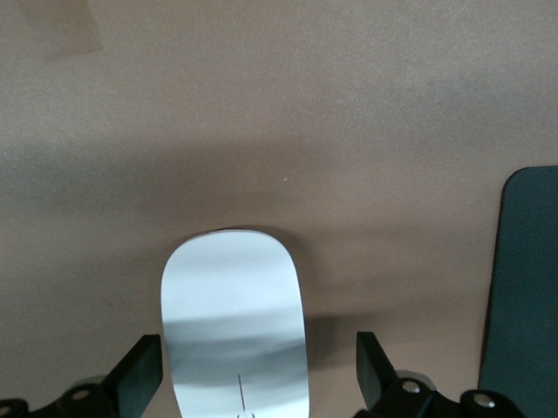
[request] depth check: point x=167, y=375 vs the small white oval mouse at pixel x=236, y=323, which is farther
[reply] point x=167, y=375
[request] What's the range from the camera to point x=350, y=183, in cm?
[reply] about 14.5 cm
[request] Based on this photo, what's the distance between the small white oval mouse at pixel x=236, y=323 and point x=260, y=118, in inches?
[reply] about 3.4 in
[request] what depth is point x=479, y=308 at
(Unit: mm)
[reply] about 165 mm
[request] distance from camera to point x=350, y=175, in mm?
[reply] about 145 mm
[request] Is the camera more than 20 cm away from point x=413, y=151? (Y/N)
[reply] N
